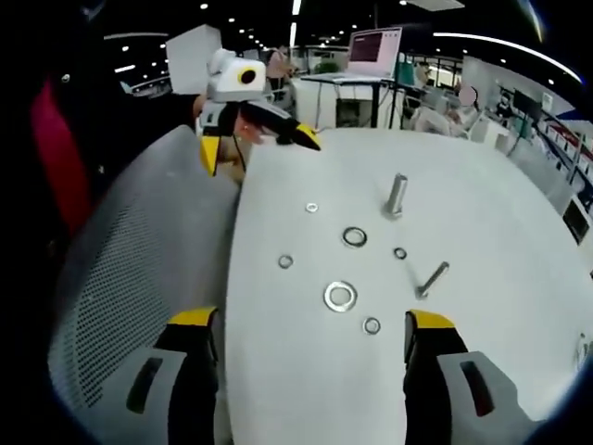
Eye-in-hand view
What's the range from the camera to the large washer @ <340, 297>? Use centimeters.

19.5

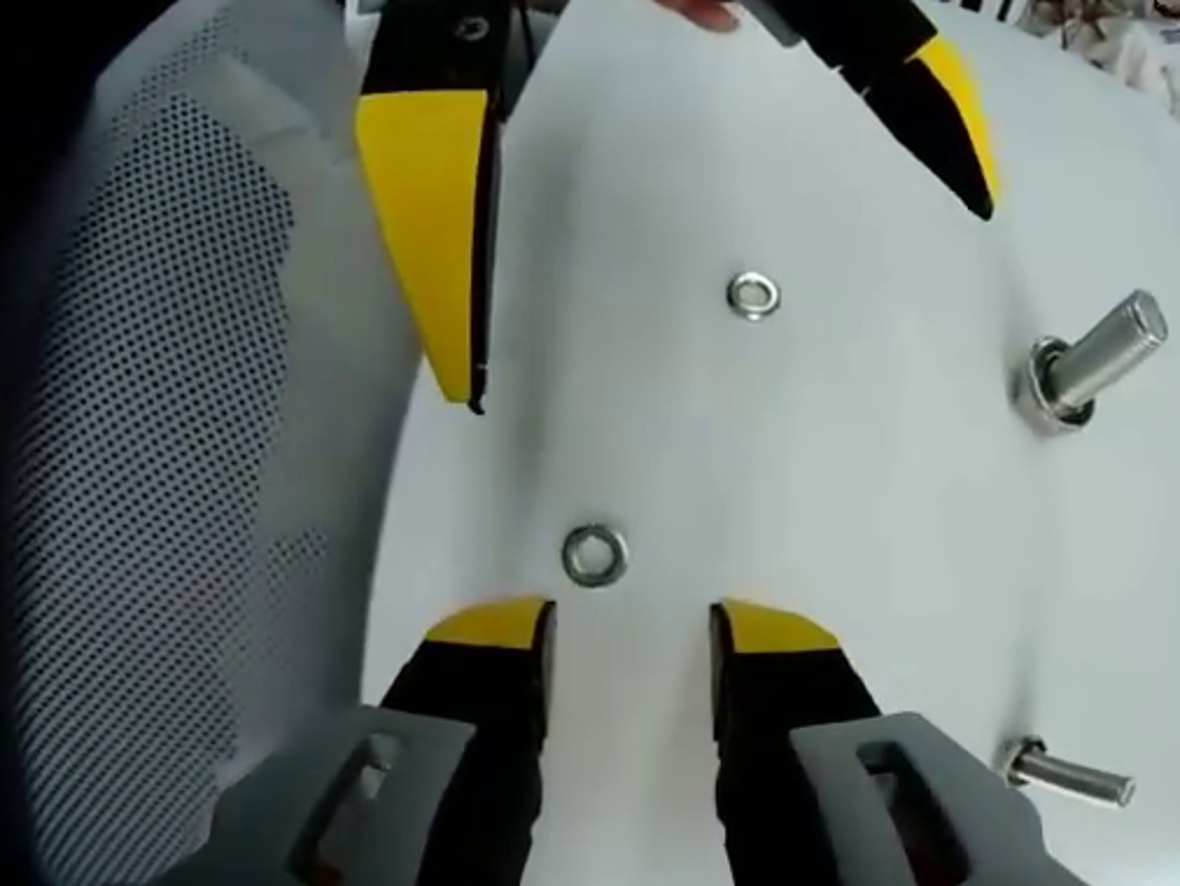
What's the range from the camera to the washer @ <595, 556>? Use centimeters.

13.6

